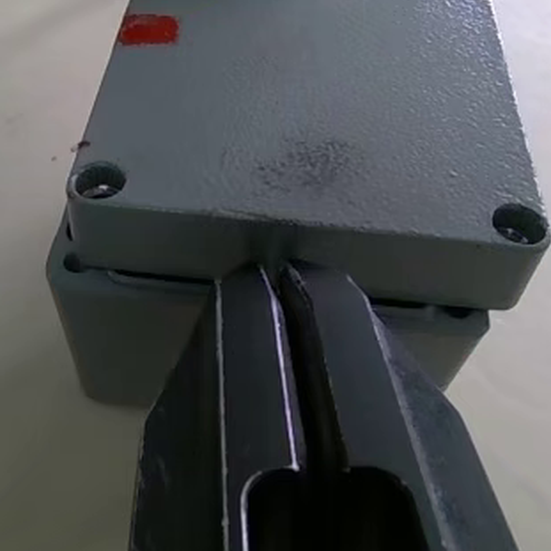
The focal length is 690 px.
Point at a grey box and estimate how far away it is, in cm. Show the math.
Pixel: (314, 108)
Edge pixels: (97, 102), (525, 145)
Apparent size = sqrt((525 - 97)^2 + (145 - 102)^2) = 430 px
Actual size: about 6.7 cm
Distance = focal length * actual size / apparent size = 690 * 6.7 / 430 = 10.8 cm
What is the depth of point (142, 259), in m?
0.101
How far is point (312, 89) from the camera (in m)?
0.114
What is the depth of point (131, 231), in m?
0.098
